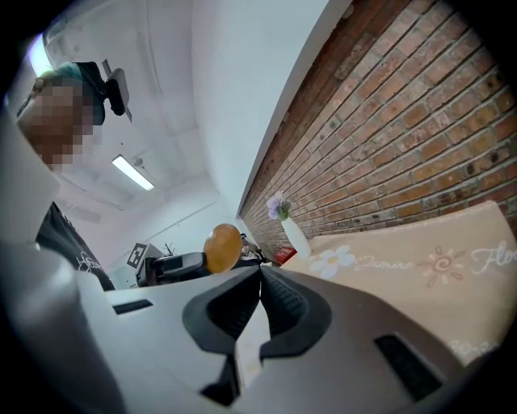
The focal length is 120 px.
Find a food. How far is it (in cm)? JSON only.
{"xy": [223, 247], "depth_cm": 18.6}
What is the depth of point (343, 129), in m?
0.415
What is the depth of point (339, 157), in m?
0.498
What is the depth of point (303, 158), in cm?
69.0
